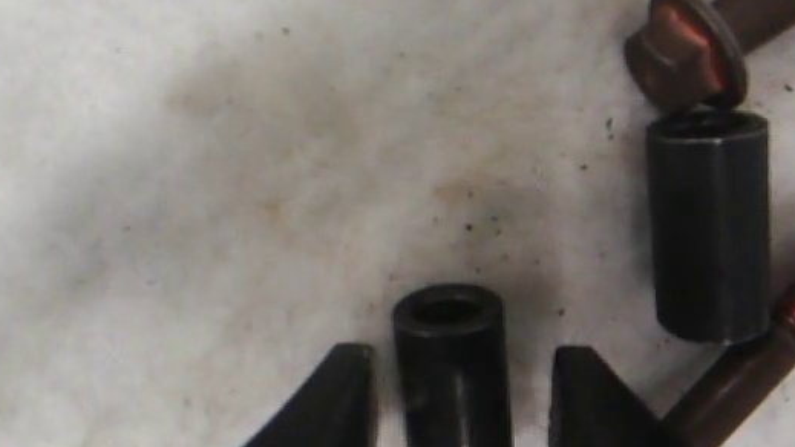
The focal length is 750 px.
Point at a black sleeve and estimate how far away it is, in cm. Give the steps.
Pixel: (452, 437)
Edges: (404, 407), (508, 401)
Size in pixels = sqrt((508 - 404)**2 + (407 - 401)**2) = 104 px
True size ~ 1.6 cm
Distance = focal length * true size / size in pixels = 750 * 1.6 / 104 = 11.5 cm
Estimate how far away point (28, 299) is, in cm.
11.6
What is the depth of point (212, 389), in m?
0.12
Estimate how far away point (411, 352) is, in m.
0.11
